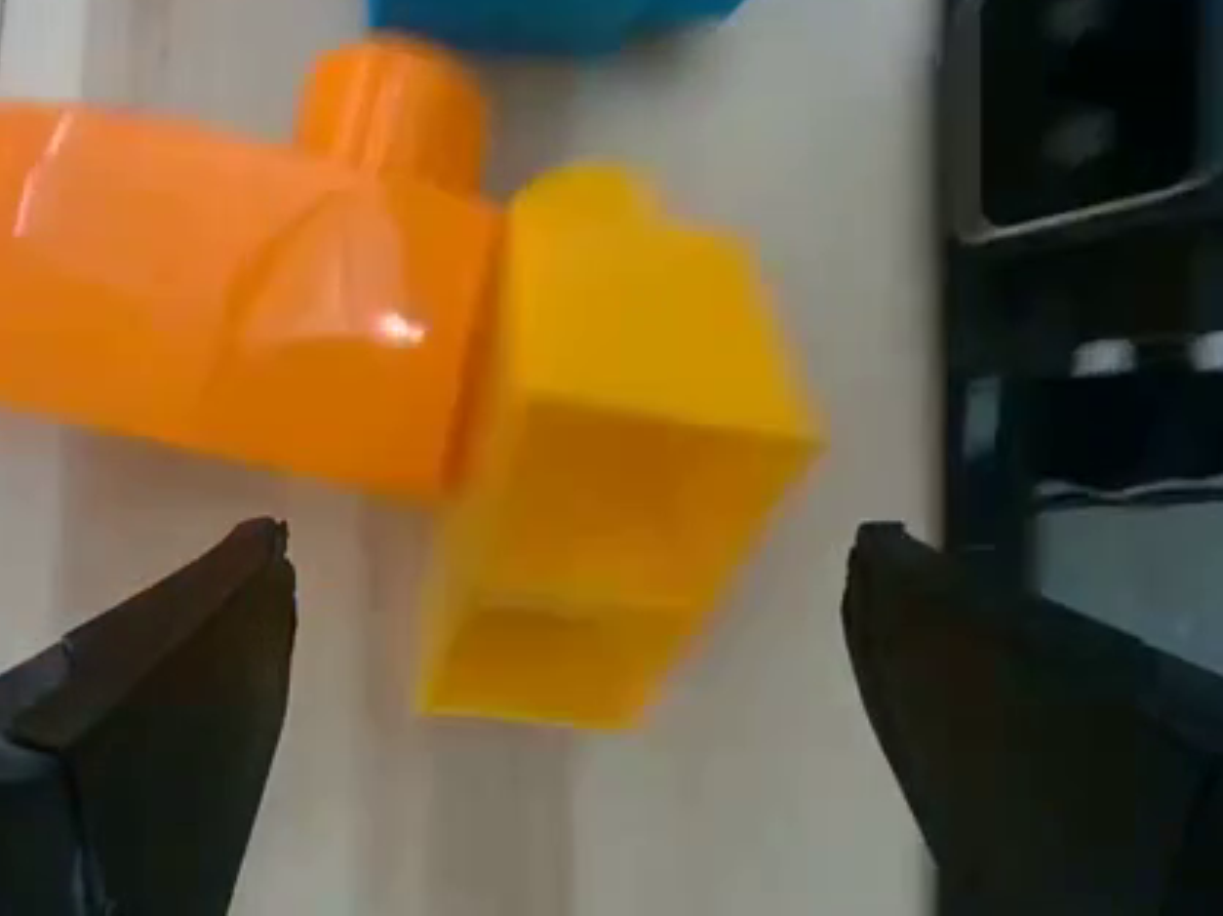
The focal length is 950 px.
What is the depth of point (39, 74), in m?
0.137
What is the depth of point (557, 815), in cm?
14.7
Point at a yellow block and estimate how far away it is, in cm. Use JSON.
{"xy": [645, 437], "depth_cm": 9.6}
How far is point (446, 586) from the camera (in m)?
0.121
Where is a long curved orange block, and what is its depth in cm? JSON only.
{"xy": [197, 288], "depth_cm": 10.9}
